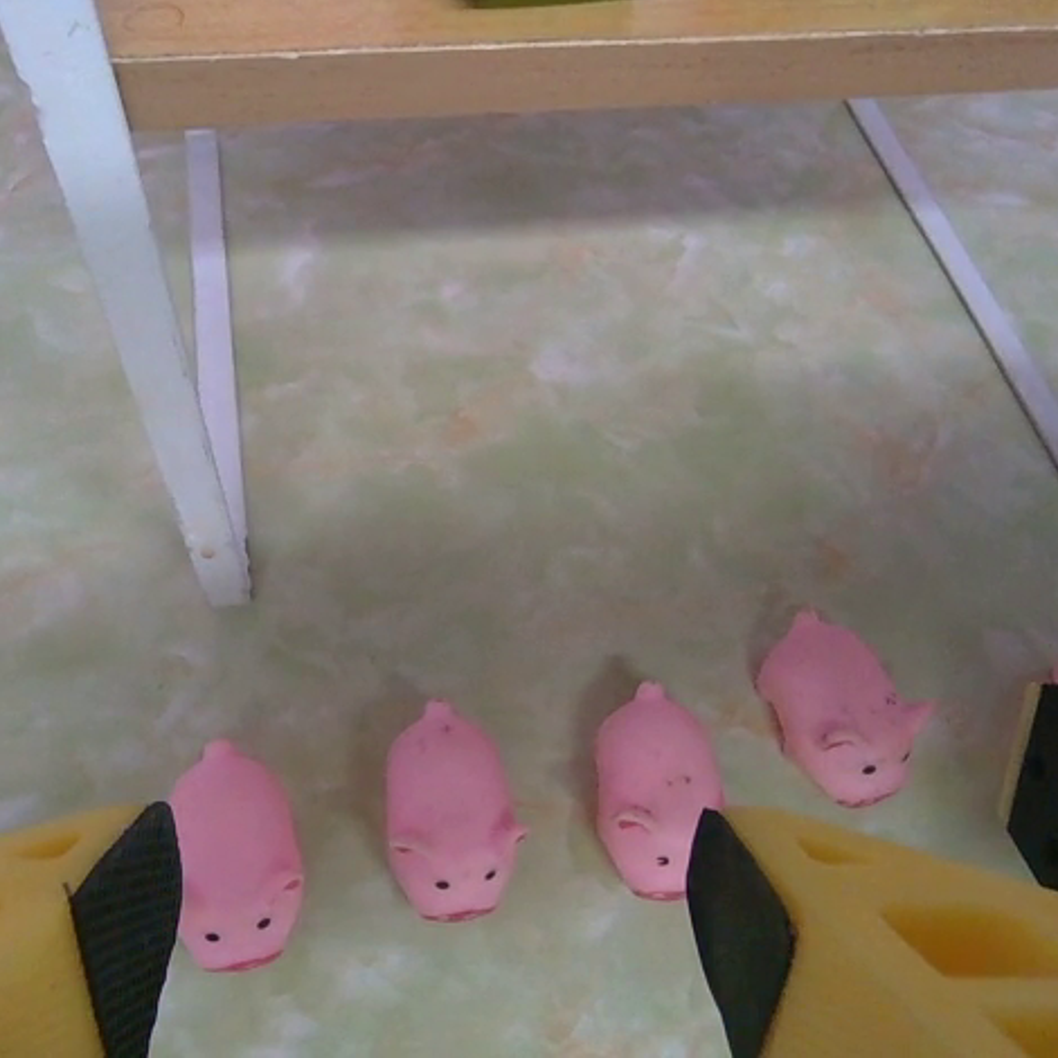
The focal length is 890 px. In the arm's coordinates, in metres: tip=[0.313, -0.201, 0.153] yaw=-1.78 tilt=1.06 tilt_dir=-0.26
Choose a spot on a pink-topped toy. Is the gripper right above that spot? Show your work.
Pink-topped toy: pixel (230, 804)
Going straight down, the gripper lands at: (383, 938)
Offset right in the picture ≈ -0.037 m
Offset up in the picture ≈ 0.024 m
Picture right, in the arm's axes = (cos(yaw), sin(yaw)) = (cos(-1.78), sin(-1.78)) = (-0.208, -0.978)
Picture up, in the arm's axes = (-sin(yaw), cos(yaw)) = (0.978, -0.208)
Move = offset right × picture right + offset up × picture up = -0.037 × (-0.208, -0.978) + 0.024 × (0.978, -0.208) = (0.031, 0.031) m
Goal = tip + move = (0.313, -0.201) + (0.031, 0.031) = (0.344, -0.170) m
Length of the move = √(0.031² + 0.031²) = 0.044 m
Lined up (within 0.02 m)? 0.044 ≥ 0.02, so no
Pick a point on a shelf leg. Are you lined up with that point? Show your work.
Shelf leg: pixel (46, 12)
Going straight down, the gripper lands at: (383, 938)
Offset right in the picture ≈ -0.051 m
Offset up in the picture ≈ 0.081 m
Picture right, in the arm's axes = (cos(yaw), sin(yaw)) = (cos(-1.78), sin(-1.78)) = (-0.208, -0.978)
Picture up, in the arm's axes = (-sin(yaw), cos(yaw)) = (0.978, -0.208)
Move = offset right × picture right + offset up × picture up = -0.051 × (-0.208, -0.978) + 0.081 × (0.978, -0.208) = (0.090, 0.033) m
Goal = tip + move = (0.313, -0.201) + (0.090, 0.033) = (0.403, -0.168) m
Length of the move = √(0.090² + 0.033²) = 0.096 m
Lined up (within 0.02 m)? 0.096 ≥ 0.02, so no
